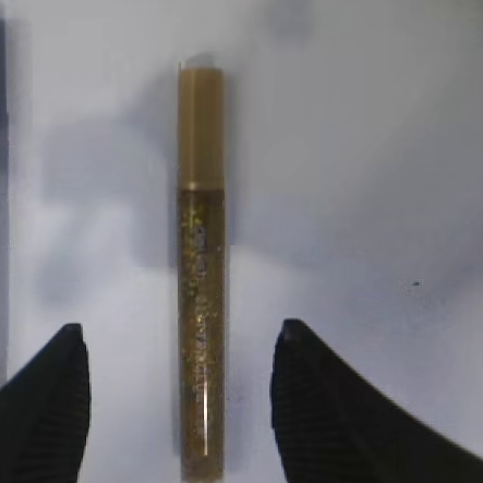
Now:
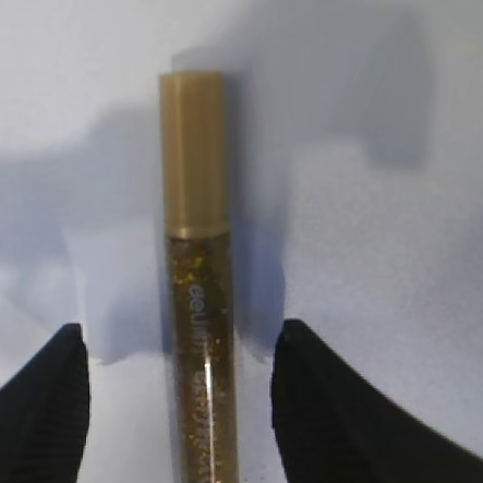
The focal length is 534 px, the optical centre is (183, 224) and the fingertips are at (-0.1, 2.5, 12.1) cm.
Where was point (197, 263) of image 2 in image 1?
[200, 209]
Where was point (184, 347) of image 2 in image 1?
[187, 276]
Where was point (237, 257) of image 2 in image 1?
[229, 209]
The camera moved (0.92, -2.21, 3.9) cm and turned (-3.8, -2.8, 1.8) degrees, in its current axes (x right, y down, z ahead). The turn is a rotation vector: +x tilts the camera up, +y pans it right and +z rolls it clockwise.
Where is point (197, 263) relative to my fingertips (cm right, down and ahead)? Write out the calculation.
In image 1: (200, 209)
Lens distortion: small
Corrected for the turn = (200, 209) rotated by (3.8, 2.8, -1.8) degrees = (225, 172)
Disparity in y = 172 - 263 = -91 px
Pixels from centre = 172 - 224 = -52 px
Depth = (focal length × move down - pixels from centre × move ahead) / disparity = (534 × (-2.21) - (-52) × 3.9) / (-91) = (-1180.14 - (-202.8)) / (-91) = -977.34 / (-91) = 10.7 cm
Right of the camera = (x - centre x) × depth / focal length = (197 - 183) × 10.7 / 534 = 0.3 cm
Down from the camera = (y - centre y) × depth / focal length = (263 - 224) × 10.7 / 534 = 0.8 cm
Offset = (right, down, depth) - fingertips = (0.3, 0.8, 10.7) - (-0.1, 2.5, 12.1) = (0.4, -1.7, -1.4) cm
Between the fingers? no
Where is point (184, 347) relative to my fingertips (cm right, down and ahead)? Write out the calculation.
In image 1: (187, 276)
Lens distortion: small
Corrected for the turn = (187, 276) rotated by (3.8, 2.8, -1.8) degrees = (214, 240)
Disparity in y = 240 - 347 = -107 px
Pixels from centre = 240 - 224 = 16 px
Depth = (focal length × move down - pixels from centre × move ahead) / disparity = (534 × (-2.21) - 16 × 3.9) / (-107) = (-1180.14 - 62.4) / (-107) = -1242.54 / (-107) = 11.6 cm
Right of the camera = (x - centre x) × depth / focal length = (184 - 183) × 11.6 / 534 = 0.0 cm
Down from the camera = (y - centre y) × depth / focal length = (347 - 224) × 11.6 / 534 = 2.7 cm
Offset = (right, down, depth) - fingertips = (0.0, 2.7, 11.6) - (-0.1, 2.5, 12.1) = (0.1, 0.2, -0.5) cm
Between the fingers? yes
